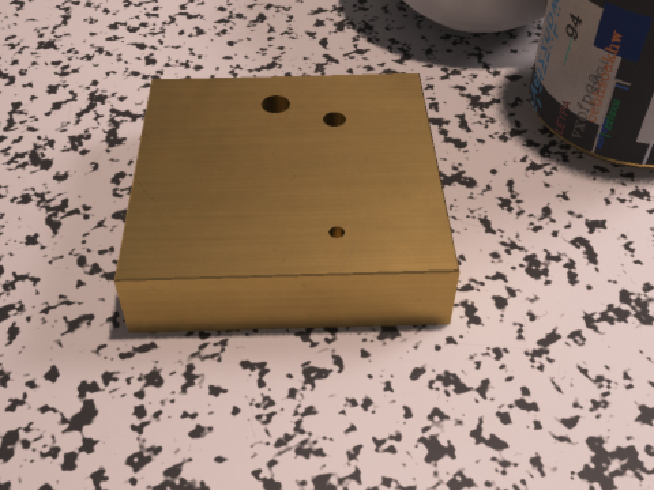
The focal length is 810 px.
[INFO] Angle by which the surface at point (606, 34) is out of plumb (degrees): 0
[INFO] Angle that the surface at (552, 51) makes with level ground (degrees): 90
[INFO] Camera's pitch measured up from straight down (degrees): 43
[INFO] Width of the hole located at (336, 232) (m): 0.005
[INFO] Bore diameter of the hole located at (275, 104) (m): 0.010
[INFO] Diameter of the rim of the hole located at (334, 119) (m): 0.008
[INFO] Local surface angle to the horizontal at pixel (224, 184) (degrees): 0
